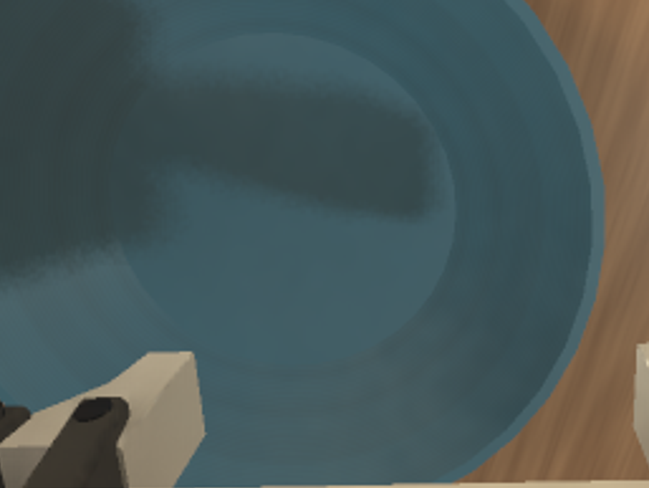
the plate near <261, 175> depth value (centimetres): 16.7
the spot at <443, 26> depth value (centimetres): 13.2
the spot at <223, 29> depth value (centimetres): 15.4
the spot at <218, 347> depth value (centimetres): 18.8
